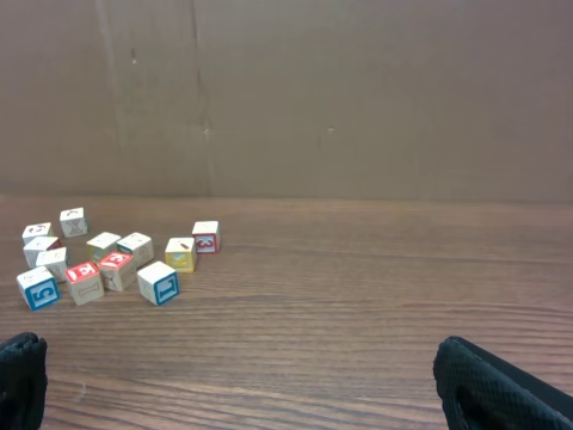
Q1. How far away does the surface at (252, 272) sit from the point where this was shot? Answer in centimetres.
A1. approx. 44.6 centimeters

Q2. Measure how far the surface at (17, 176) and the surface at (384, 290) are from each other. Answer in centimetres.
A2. approx. 65.9 centimeters

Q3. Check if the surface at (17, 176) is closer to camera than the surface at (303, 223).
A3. no

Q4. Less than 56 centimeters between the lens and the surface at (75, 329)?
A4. yes

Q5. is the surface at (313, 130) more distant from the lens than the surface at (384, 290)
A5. yes

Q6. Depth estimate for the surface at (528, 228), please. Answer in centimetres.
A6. approx. 53.6 centimeters

